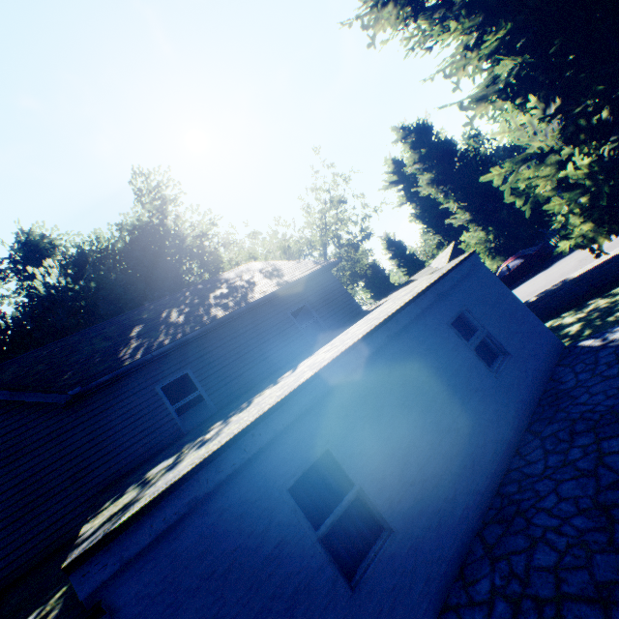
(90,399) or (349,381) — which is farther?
(90,399)

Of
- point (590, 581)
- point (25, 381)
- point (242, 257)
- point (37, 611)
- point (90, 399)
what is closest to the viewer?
point (590, 581)

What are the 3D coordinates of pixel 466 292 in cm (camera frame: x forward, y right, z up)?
(789, 400, 43)

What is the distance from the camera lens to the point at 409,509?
4.62m

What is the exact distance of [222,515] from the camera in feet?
12.4

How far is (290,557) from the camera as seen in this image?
381cm

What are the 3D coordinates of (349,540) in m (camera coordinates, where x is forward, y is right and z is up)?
(4.46, 0.58, -3.32)

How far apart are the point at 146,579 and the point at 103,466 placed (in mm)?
5446

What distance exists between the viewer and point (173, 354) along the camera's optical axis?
941 centimetres

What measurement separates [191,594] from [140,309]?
13.6 meters

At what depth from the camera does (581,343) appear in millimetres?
7707

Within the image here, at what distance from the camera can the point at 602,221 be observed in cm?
781

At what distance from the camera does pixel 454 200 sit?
82.2ft

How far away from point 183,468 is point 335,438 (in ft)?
7.10

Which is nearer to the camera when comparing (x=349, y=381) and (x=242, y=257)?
(x=349, y=381)

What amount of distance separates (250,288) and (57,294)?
10837 mm

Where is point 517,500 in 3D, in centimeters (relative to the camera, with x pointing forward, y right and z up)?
(480, 324, -297)

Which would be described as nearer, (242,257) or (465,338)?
(465,338)

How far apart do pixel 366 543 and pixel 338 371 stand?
248 centimetres

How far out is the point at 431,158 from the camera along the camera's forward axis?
24.7 m

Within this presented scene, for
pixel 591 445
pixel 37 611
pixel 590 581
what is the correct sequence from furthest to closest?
1. pixel 591 445
2. pixel 37 611
3. pixel 590 581

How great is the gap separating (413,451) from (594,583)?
2340 mm

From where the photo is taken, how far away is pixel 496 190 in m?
24.3
